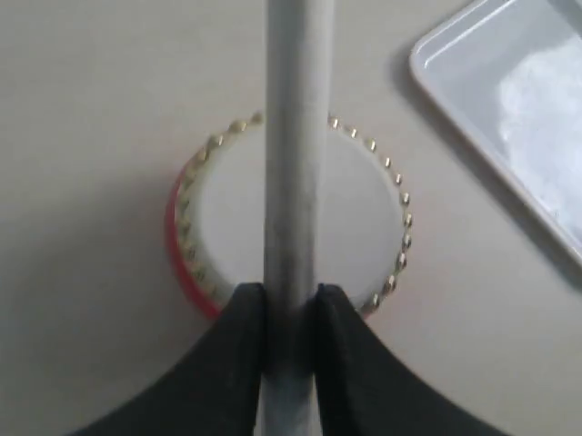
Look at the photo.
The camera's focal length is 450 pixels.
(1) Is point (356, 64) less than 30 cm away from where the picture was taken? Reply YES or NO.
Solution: NO.
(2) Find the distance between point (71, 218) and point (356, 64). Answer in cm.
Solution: 24.7
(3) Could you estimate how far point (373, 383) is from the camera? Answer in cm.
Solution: 7.2
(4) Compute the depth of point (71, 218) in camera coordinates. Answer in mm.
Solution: 306
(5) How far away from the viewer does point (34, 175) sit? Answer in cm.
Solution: 31.0
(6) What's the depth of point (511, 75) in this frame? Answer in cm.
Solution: 39.1
